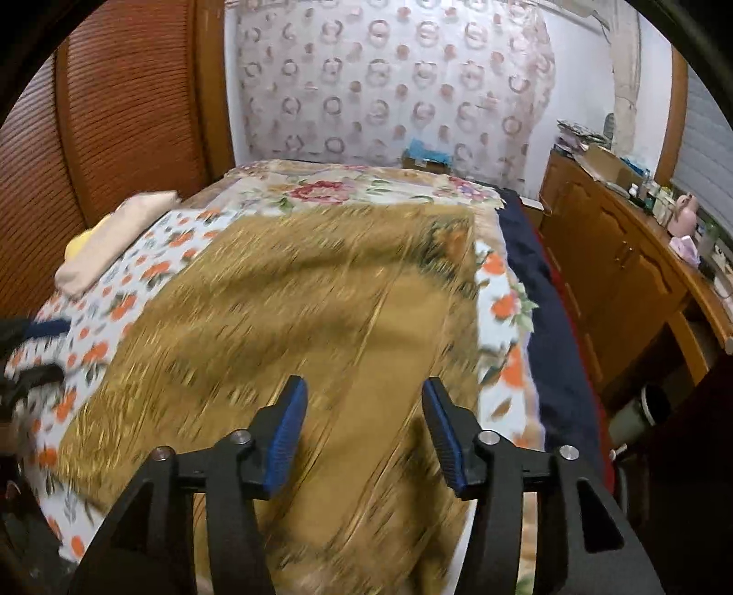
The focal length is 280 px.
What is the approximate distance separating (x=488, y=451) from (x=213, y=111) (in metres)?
2.332

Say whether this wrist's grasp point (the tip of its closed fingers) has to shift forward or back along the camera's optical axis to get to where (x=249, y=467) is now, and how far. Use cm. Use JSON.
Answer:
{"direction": "back", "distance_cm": 6.5}

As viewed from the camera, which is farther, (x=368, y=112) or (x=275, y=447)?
(x=368, y=112)

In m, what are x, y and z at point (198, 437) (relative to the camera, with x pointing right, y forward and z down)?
(-0.099, 0.137, 0.073)

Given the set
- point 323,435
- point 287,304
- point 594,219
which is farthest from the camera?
point 594,219

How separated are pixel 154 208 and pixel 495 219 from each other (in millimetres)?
1050

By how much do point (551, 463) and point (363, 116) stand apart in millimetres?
2111

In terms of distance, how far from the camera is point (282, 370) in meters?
0.164

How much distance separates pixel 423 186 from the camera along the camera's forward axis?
1114 millimetres

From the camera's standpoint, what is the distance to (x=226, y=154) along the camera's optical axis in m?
1.842

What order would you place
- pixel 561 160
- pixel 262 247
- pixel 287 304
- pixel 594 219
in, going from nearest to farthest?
pixel 287 304
pixel 262 247
pixel 594 219
pixel 561 160

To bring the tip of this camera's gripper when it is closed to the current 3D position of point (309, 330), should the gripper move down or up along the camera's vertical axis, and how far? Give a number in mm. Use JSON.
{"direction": "up", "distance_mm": 26}

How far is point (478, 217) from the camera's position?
0.955 m

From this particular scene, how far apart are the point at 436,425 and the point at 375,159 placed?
2.098 metres

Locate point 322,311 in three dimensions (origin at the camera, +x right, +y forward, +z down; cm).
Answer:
(-2.8, 19.1, -0.2)

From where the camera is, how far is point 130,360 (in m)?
0.165

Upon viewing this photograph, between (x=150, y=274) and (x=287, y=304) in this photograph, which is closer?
(x=287, y=304)

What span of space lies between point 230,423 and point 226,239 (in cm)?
19.6

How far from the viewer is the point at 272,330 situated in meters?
0.182

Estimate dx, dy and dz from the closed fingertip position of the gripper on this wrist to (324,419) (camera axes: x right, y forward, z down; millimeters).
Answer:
(-22, 9, 17)

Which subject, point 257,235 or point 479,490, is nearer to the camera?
point 479,490

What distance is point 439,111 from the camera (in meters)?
1.501

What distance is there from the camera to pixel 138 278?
262 millimetres

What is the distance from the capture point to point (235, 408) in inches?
5.92

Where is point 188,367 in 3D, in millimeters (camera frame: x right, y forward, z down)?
(-119, 165, 36)

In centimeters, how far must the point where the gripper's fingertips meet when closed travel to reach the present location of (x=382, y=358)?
3.8

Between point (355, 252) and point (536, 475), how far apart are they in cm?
20.1
